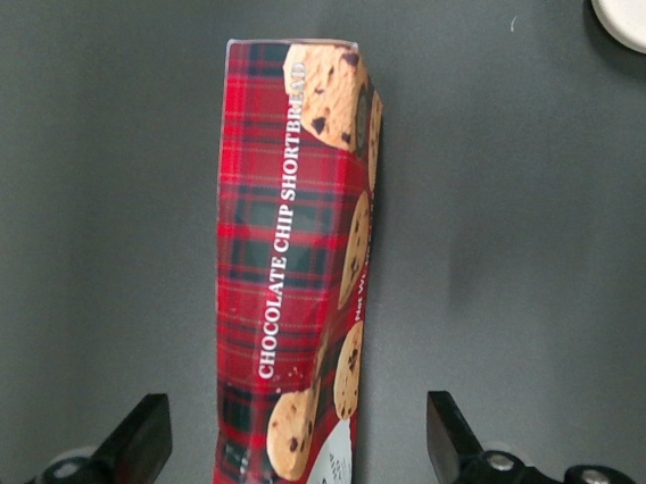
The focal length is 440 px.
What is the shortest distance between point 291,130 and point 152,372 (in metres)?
0.163

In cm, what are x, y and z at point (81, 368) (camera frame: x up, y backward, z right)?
(-6.8, -23.4, -12.9)

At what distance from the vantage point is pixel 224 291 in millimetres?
134

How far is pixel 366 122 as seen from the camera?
156 mm

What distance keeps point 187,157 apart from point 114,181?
0.041m

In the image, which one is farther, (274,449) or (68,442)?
(68,442)

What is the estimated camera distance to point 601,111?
19.5 centimetres

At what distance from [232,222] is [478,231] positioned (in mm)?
122

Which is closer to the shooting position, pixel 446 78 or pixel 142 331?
pixel 446 78

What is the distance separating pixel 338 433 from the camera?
0.188 m

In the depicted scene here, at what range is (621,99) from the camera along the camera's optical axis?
0.634ft

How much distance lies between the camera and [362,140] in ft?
0.494

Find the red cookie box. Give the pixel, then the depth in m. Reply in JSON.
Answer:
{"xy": [293, 282], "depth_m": 0.130}

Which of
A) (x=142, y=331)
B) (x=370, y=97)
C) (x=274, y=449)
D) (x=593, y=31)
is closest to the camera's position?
(x=274, y=449)

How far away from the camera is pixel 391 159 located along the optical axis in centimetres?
20.8

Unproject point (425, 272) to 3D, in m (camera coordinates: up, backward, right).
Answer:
(-0.014, -0.208, 0.049)

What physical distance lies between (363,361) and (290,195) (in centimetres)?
11.5

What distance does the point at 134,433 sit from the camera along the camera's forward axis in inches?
4.80
